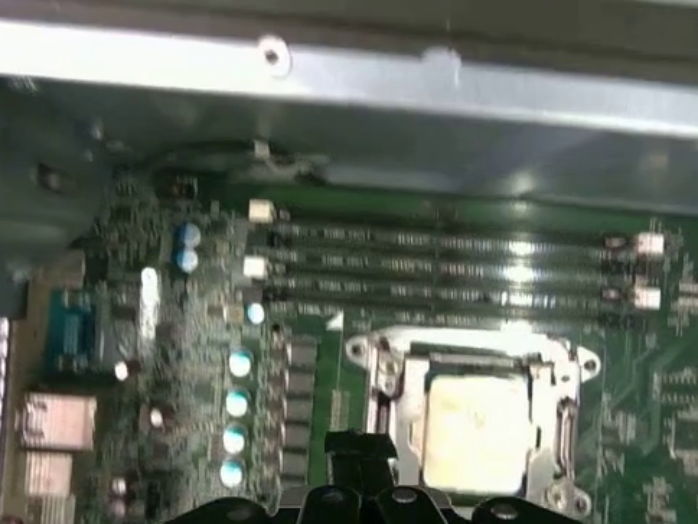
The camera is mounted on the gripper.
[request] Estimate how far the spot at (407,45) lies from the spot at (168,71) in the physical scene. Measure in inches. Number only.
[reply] 1.3
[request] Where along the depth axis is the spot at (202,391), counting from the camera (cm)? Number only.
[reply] 22.4
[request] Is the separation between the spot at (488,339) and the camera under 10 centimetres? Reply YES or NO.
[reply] NO
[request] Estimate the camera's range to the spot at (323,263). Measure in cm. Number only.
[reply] 22.7
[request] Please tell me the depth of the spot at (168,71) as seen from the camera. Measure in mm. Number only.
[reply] 75
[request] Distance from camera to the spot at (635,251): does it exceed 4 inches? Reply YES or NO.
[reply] YES
